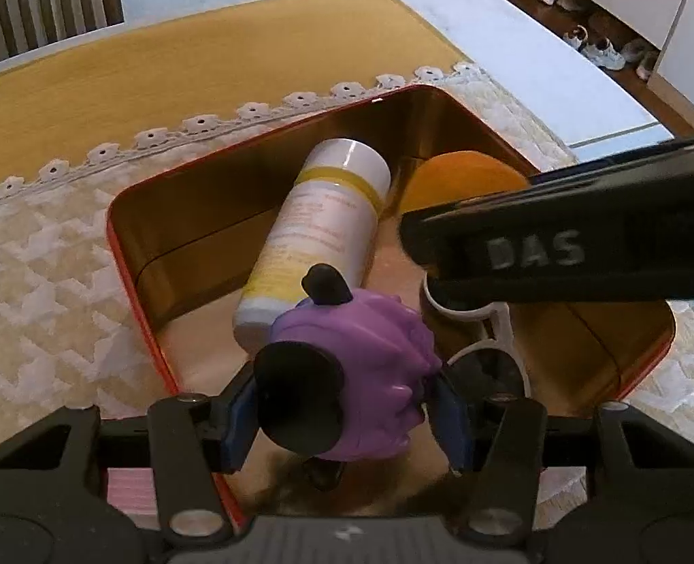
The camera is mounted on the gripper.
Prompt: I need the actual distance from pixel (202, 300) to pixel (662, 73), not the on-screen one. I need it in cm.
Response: 210.8

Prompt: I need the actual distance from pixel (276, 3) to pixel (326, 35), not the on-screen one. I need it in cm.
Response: 7.9

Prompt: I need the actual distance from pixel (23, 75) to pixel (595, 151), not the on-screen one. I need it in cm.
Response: 47.3

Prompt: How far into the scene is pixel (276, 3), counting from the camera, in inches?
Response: 16.6

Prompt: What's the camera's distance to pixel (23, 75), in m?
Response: 0.351

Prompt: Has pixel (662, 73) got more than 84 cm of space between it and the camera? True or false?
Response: true

